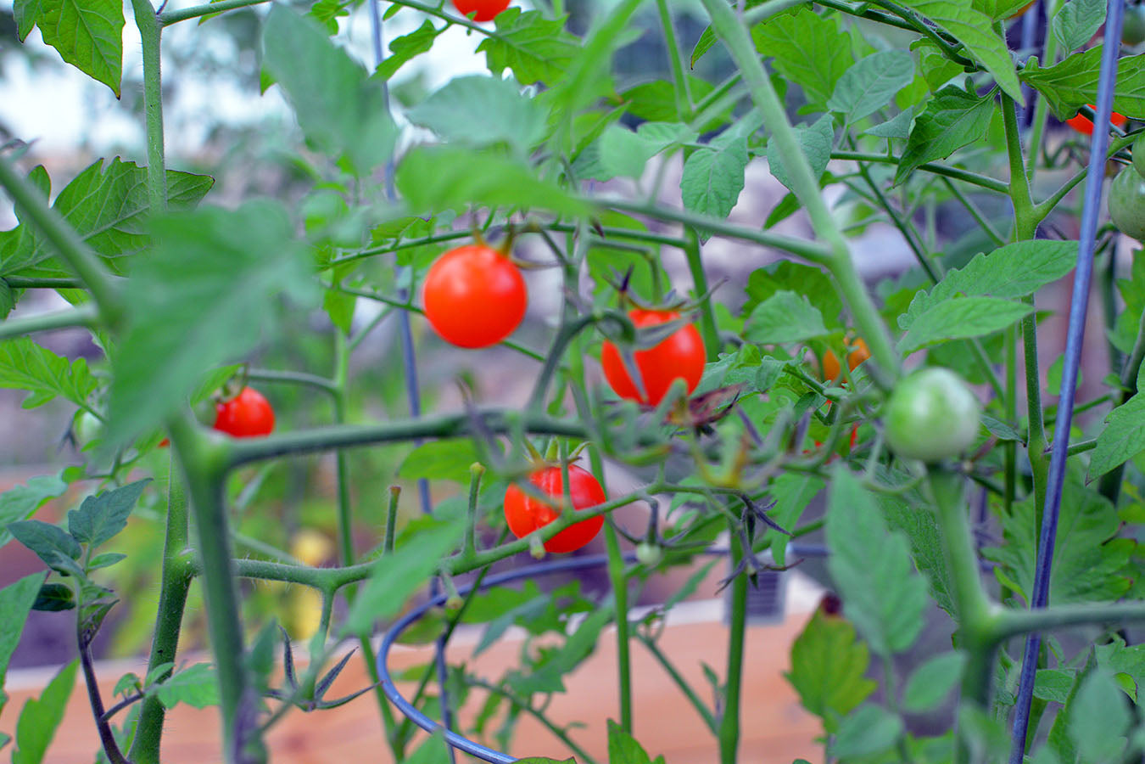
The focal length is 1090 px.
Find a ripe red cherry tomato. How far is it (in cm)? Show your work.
Position in the image: (546, 514)
Endpoints: (505, 511), (606, 499)
Size in pixels = √((606 − 505)² + (511 − 499)²) = 102 px
Actual size ≈ 2.8 cm
Depth = focal length × actual size ÷ size in pixels = 1090 × 2.8 ÷ 102 = 29.9 cm
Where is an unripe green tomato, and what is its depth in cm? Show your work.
Position in the image: (931, 416)
Endpoints: (886, 441), (972, 393)
Size in pixels = √((972 − 886)² + (441 − 393)²) = 98 px
Actual size ≈ 1.6 cm
Depth = focal length × actual size ÷ size in pixels = 1090 × 1.6 ÷ 98 = 17.8 cm
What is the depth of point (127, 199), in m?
0.30
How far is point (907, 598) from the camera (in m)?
0.18
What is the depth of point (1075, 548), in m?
0.32
